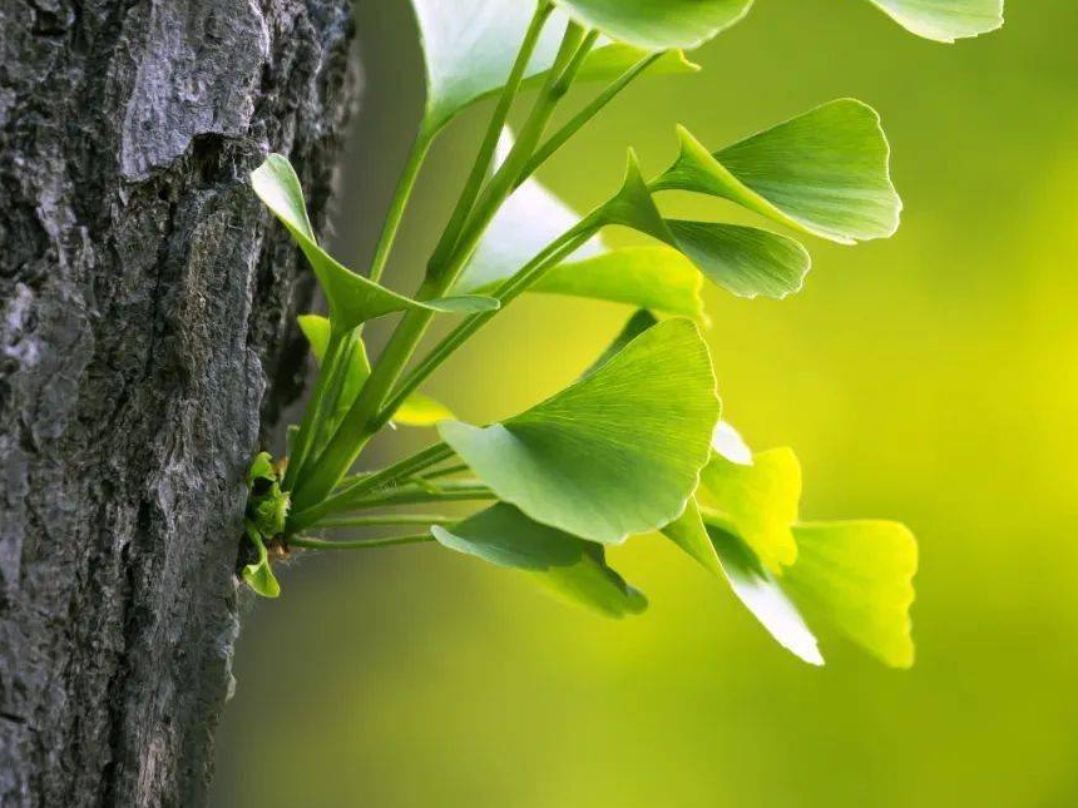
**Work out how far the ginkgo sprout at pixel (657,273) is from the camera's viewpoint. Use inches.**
Roughly 13.8 inches from the viewpoint.

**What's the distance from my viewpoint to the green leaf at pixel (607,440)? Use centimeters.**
31.3 centimeters or so.

